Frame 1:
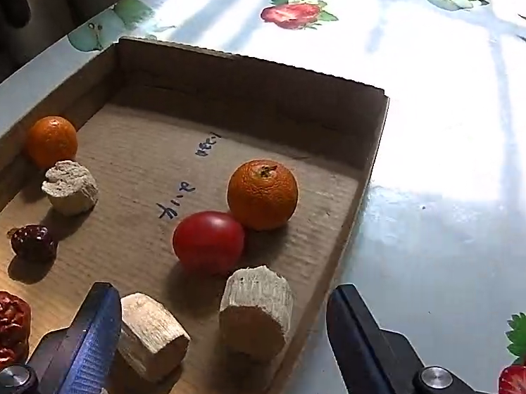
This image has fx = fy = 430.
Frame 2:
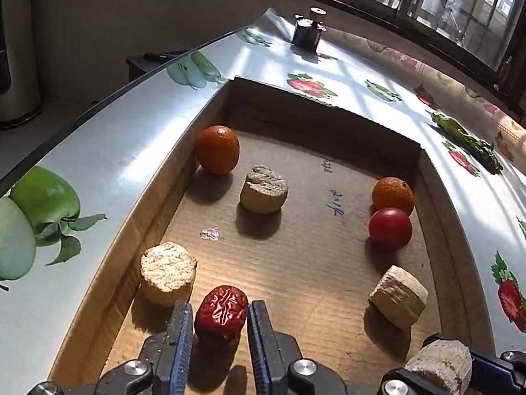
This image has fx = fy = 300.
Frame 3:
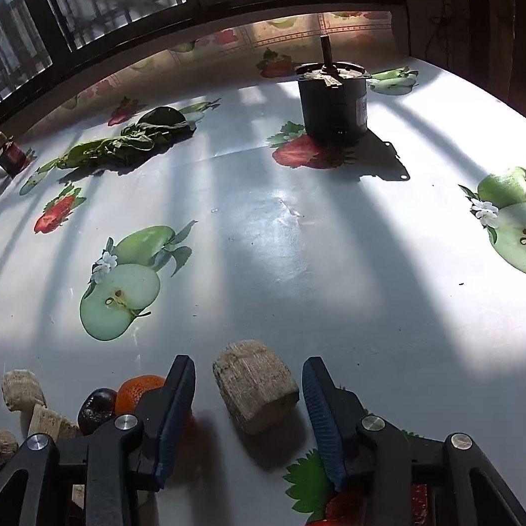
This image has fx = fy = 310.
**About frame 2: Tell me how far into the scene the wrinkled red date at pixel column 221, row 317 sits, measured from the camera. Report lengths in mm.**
117

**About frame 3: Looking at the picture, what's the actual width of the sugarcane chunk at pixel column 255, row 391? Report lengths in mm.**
27

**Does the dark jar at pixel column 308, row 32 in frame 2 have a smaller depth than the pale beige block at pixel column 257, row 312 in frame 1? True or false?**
False.

